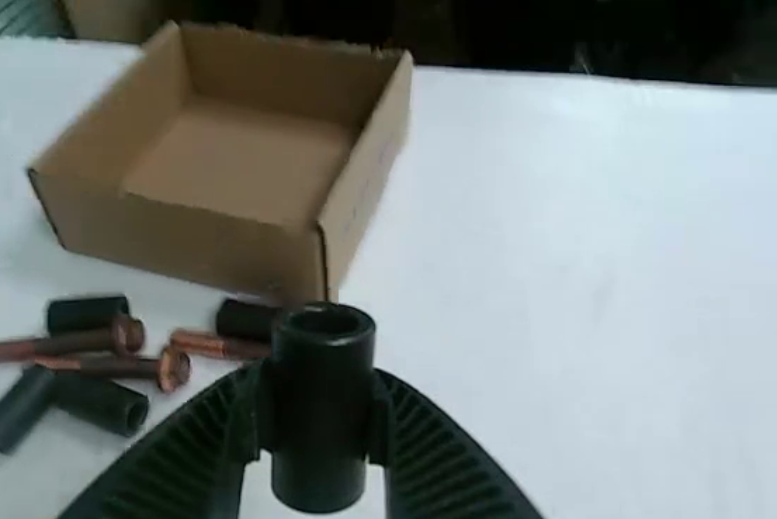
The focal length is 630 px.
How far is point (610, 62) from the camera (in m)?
1.667
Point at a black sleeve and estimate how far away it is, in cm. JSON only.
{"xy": [323, 342], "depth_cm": 12.5}
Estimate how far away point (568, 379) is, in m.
0.273
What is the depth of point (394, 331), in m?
0.294
